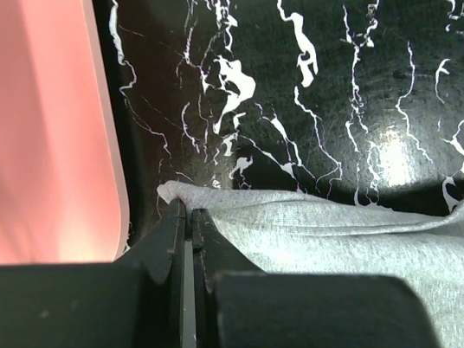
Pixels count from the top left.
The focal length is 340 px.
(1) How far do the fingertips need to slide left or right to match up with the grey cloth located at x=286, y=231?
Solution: 61 millimetres right
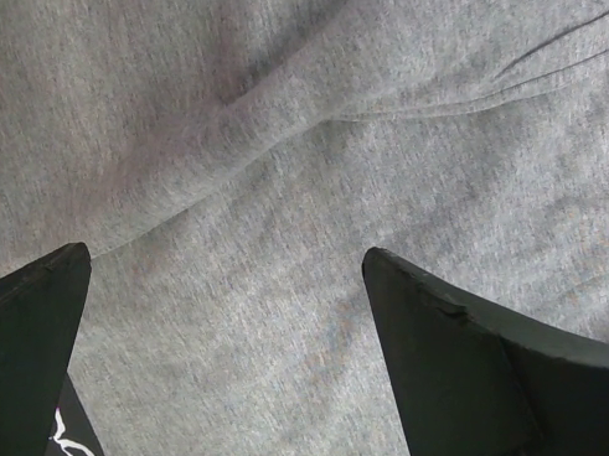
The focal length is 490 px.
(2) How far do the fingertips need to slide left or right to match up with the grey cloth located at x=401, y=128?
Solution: 65 millimetres right
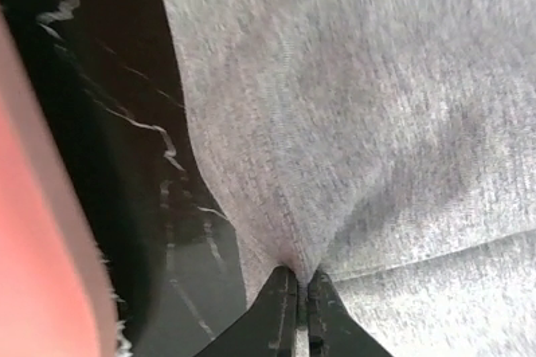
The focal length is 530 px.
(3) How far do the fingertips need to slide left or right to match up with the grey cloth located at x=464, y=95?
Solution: 49 millimetres right
